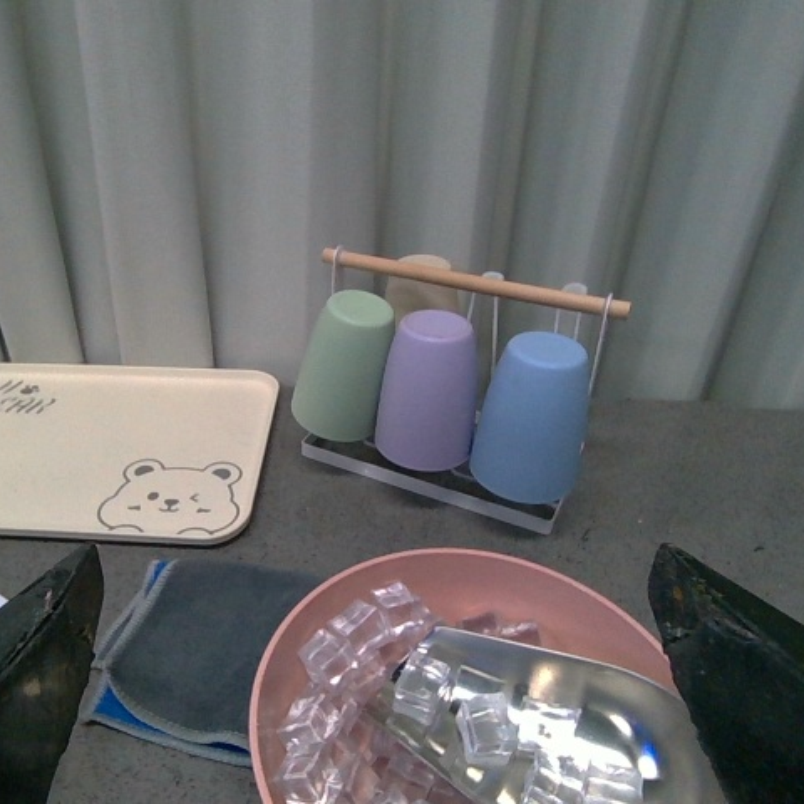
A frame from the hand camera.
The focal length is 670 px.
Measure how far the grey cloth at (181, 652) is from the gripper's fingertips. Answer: 35 cm
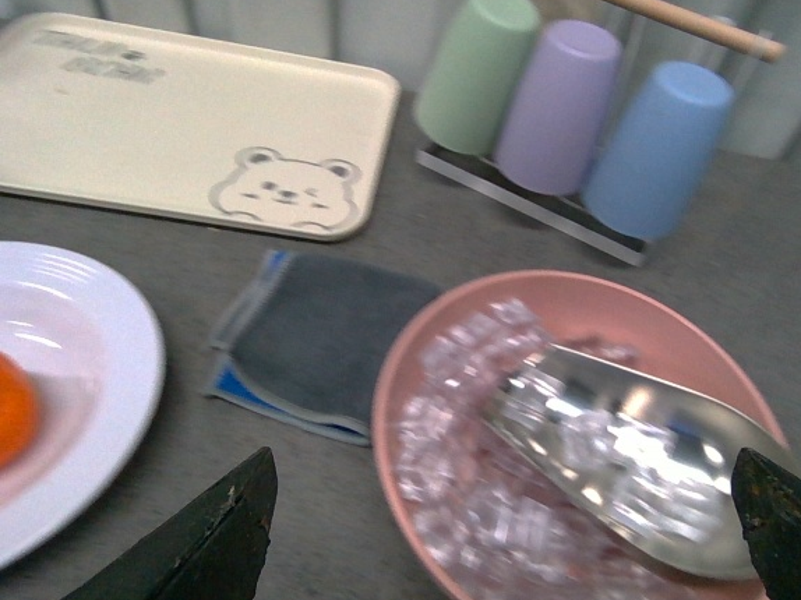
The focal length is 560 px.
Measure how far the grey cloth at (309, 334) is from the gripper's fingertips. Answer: 29 cm
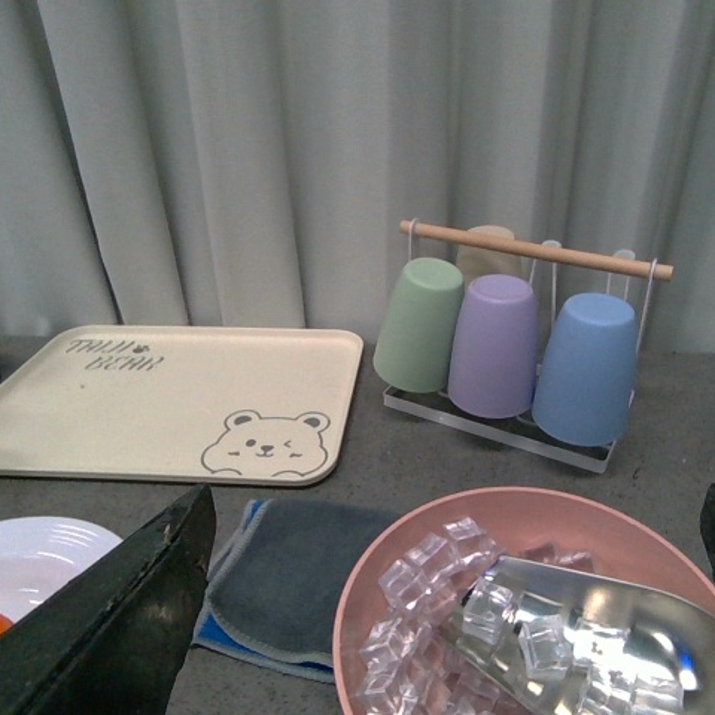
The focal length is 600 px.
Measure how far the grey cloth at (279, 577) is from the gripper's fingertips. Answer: 35 cm
